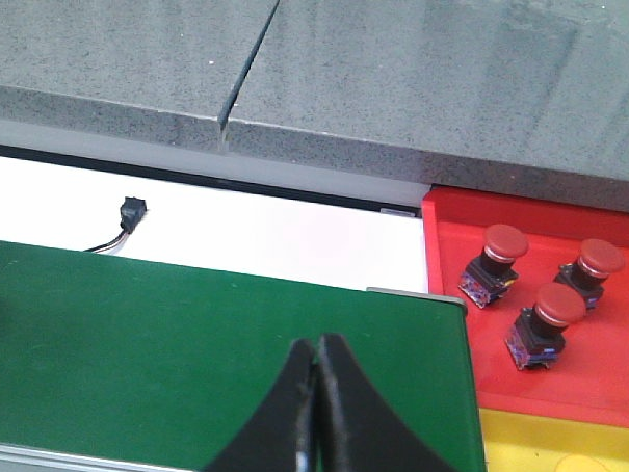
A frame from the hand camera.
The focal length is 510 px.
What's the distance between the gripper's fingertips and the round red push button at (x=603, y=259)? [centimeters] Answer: The round red push button at (x=603, y=259) is 39.7cm away.
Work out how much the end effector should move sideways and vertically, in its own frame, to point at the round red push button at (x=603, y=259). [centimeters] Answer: The sideways and vertical offset from the gripper's axis to the round red push button at (x=603, y=259) is 23.8cm to the right and 9.8cm down.
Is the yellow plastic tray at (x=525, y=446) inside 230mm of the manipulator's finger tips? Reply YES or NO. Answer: NO
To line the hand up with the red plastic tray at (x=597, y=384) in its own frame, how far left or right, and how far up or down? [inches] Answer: Aligning the claw with the red plastic tray at (x=597, y=384) in the tool frame takes 9.2in to the right and 7.7in down.
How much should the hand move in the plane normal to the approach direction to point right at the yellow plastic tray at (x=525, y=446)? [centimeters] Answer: Aligning the claw with the yellow plastic tray at (x=525, y=446) in the gripper frame takes 15.5cm to the right and 21.1cm down.
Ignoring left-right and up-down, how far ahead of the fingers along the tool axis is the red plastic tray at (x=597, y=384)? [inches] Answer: 10.5in forward.
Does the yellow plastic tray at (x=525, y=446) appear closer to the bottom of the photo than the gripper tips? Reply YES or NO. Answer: YES.
